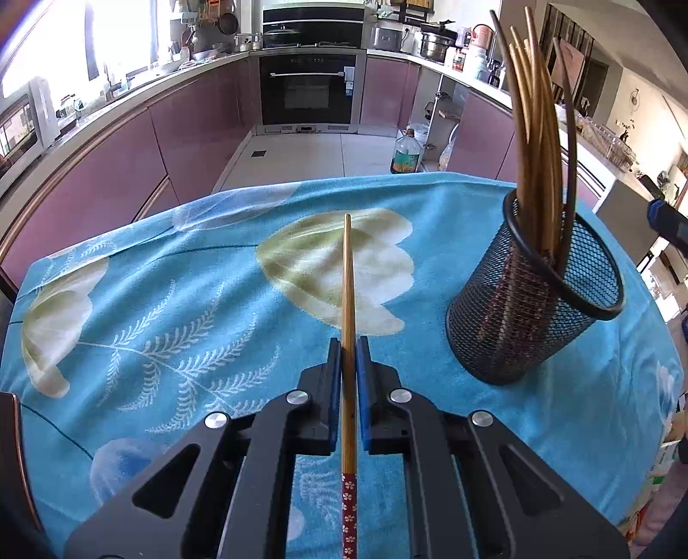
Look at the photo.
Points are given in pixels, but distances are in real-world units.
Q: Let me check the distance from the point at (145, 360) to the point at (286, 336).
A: A straight line from the point at (145, 360) to the point at (286, 336) would be 100 millimeters long.
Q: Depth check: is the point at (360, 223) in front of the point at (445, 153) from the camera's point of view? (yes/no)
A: yes
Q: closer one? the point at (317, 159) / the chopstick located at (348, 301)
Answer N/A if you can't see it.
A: Depth-wise, of the point at (317, 159) and the chopstick located at (348, 301), the nearer is the chopstick located at (348, 301).
